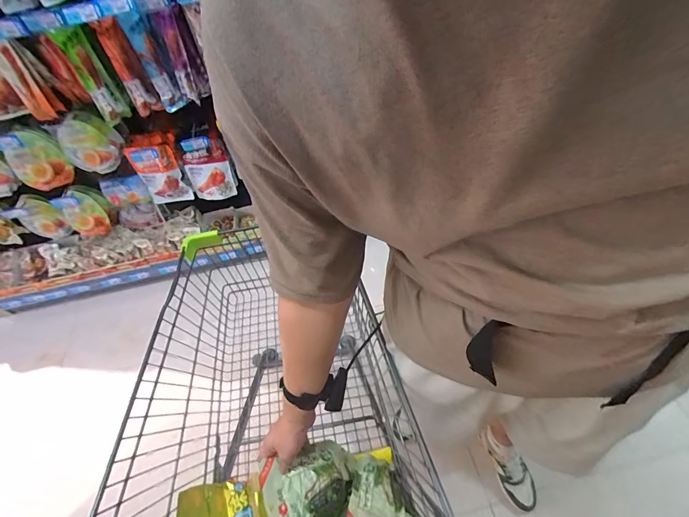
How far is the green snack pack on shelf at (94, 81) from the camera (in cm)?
106.4
